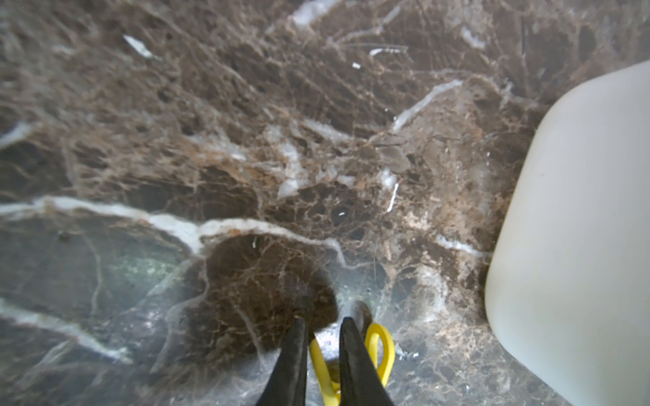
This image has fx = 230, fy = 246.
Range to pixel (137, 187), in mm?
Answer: 74 mm
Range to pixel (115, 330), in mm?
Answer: 77 mm
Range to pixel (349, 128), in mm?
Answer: 92 mm
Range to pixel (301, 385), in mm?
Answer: 74 mm
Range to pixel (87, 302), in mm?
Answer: 74 mm
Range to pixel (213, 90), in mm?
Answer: 76 mm
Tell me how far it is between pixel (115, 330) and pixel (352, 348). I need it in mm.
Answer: 81 mm
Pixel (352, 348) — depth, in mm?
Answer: 76 mm
